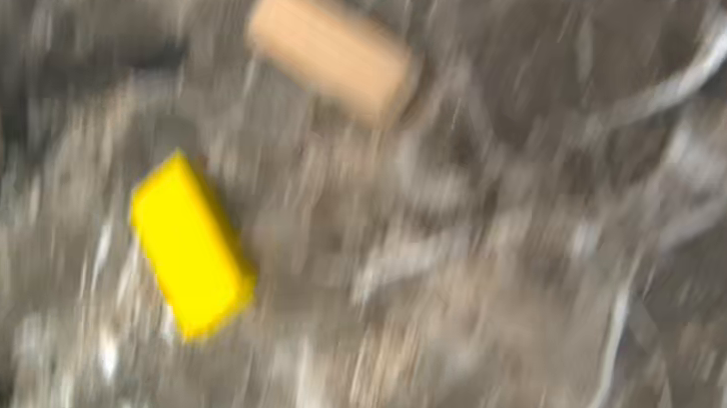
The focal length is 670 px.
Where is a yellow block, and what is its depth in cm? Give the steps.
Pixel: (206, 276)
Edges: (151, 173), (227, 321)
Size in the image = √((227 − 151)² + (321 − 173)²) = 166 px
Actual size ≈ 6.7 cm
Depth = focal length × actual size / size in the image = 670 × 6.7 / 166 = 27.0 cm
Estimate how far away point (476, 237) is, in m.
0.241
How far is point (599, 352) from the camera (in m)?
0.219
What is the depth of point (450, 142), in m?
0.252
